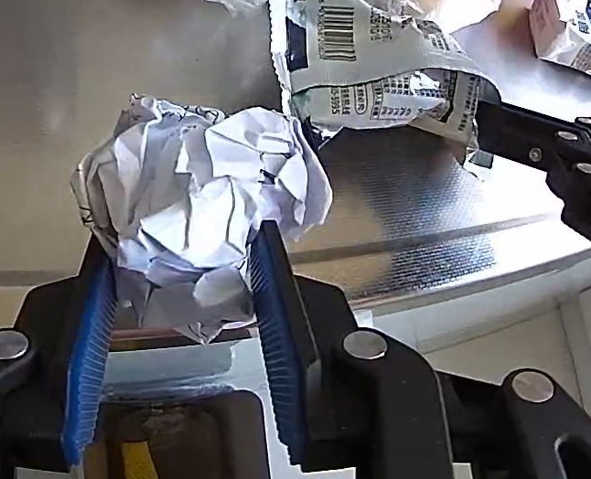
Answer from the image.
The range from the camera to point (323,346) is 0.09 metres.
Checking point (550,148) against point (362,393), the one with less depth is point (362,393).
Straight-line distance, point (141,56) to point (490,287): 0.19 metres.
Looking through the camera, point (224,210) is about 0.11 metres away.
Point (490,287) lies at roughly 0.25 metres from the camera.
